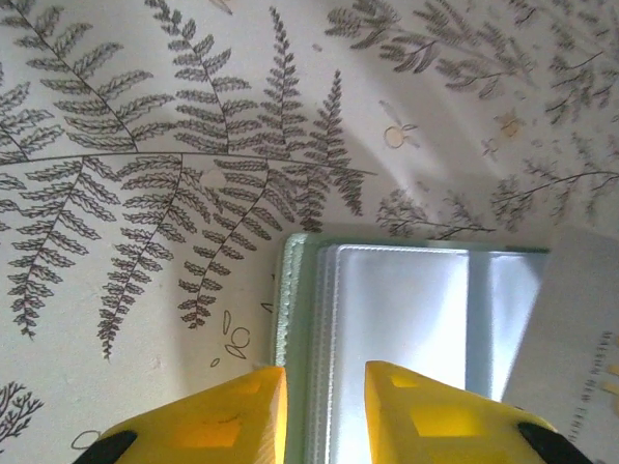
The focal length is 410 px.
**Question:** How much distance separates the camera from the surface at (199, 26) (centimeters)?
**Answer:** Approximately 11.8 centimeters

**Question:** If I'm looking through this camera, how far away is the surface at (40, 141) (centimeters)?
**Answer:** Approximately 10.0 centimeters

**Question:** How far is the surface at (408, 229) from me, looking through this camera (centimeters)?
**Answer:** Approximately 14.8 centimeters

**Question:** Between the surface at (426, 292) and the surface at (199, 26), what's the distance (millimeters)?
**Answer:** Approximately 116 millimeters

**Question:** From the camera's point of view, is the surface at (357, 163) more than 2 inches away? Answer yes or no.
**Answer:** Yes

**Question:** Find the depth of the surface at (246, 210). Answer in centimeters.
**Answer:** Approximately 12.2 centimeters

